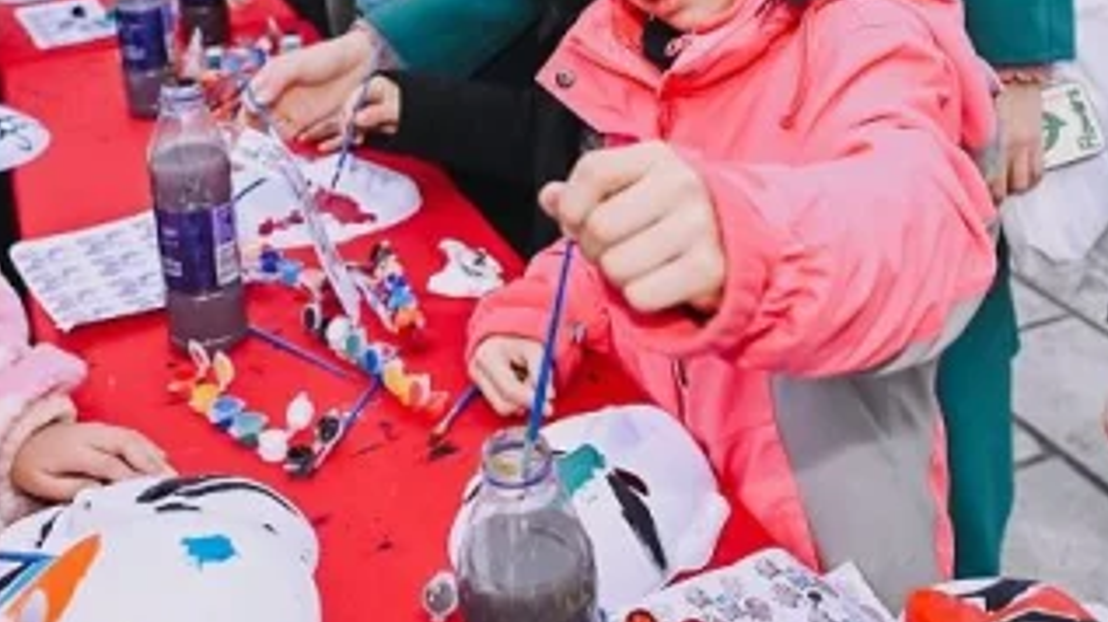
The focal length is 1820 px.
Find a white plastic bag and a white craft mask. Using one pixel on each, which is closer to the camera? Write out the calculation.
White plastic bag: at (1106, 75), depth ≈ 185.1 cm
White craft mask: at (630, 497), depth ≈ 131.6 cm
Compare the depths: 131.6 < 185.1
Answer: white craft mask
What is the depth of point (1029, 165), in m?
1.755
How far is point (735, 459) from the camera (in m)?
1.412
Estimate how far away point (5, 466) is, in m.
1.446
